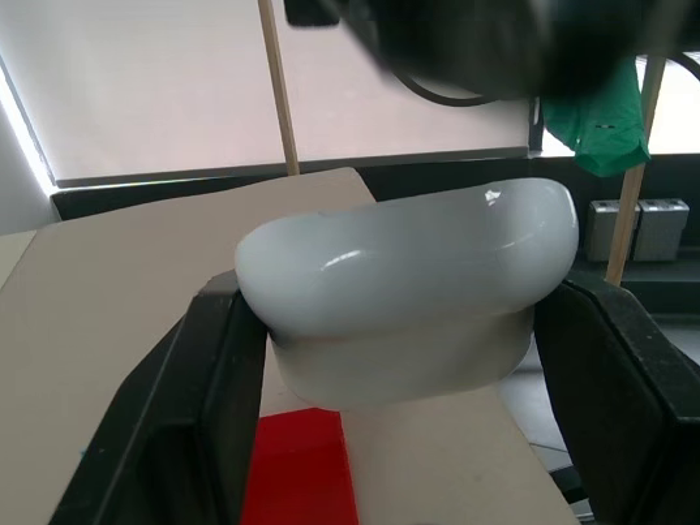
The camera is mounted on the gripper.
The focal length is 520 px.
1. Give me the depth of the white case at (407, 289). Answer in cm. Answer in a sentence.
It's roughly 7.6 cm from the lens.
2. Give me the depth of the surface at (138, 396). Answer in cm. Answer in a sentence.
It's roughly 6.5 cm from the lens.
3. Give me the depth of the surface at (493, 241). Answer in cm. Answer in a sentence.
It's roughly 7.4 cm from the lens.
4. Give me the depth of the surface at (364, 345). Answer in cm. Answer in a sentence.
It's roughly 8.7 cm from the lens.
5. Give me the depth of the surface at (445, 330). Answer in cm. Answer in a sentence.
It's roughly 8.7 cm from the lens.
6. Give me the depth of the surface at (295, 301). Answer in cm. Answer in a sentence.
It's roughly 7.7 cm from the lens.
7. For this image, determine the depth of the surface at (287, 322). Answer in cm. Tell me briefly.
Close to 7.9 cm.
